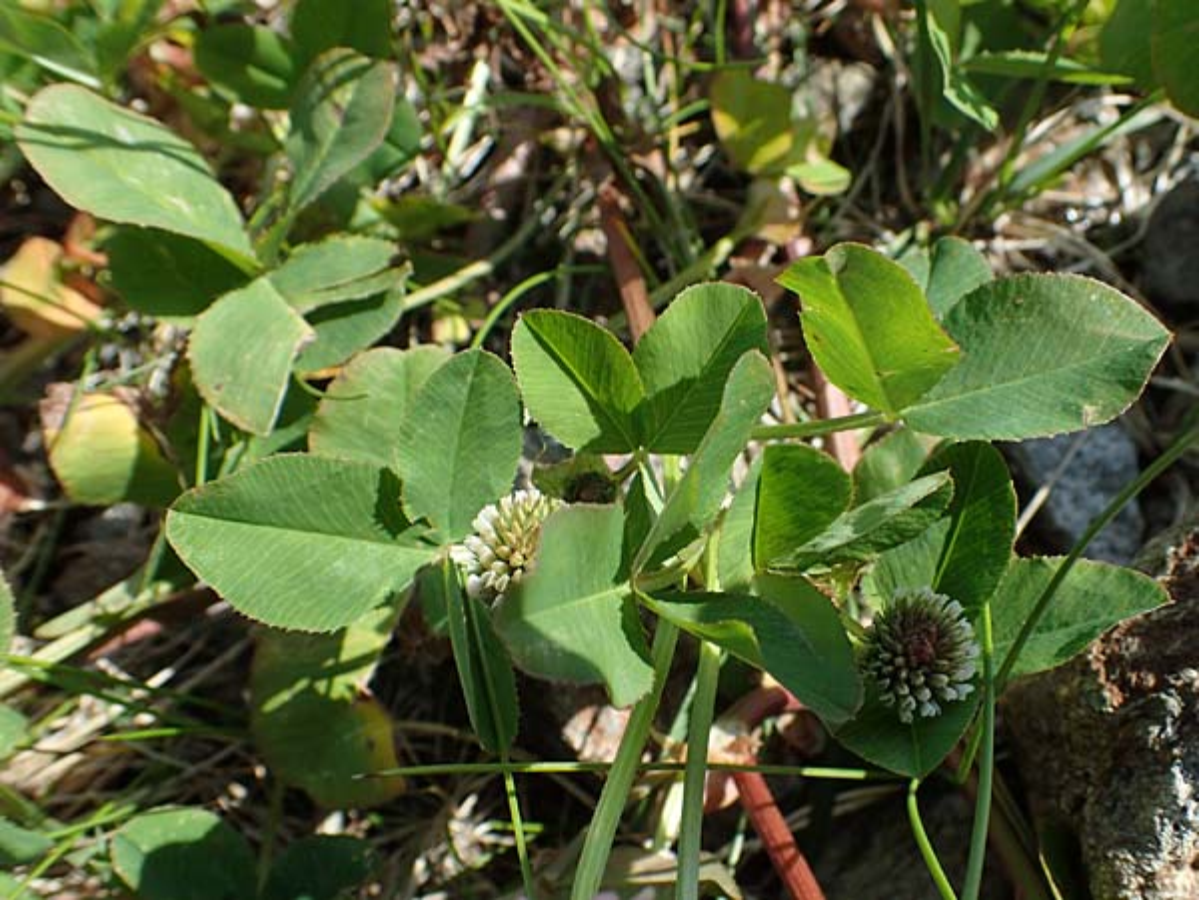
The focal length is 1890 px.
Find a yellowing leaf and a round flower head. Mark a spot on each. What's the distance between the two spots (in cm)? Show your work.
Yellowing leaf: at (104, 451), depth: about 29.0 cm
Round flower head: at (920, 653), depth: about 23.4 cm
Offset across the image: about 11.8 cm
Depth offset = 29.0 - 23.4 = 5.6 cm
Distance = sqrt(offset across the image^2 + depth offset^2) = sqrt(11.8^2 + 5.6^2) = 13.1 cm
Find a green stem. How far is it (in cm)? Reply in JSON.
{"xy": [642, 769], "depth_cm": 24.5}
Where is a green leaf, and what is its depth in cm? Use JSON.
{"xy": [298, 541], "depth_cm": 23.6}
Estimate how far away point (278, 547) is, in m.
0.23
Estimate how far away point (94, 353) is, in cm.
31.5
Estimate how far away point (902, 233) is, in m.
0.33
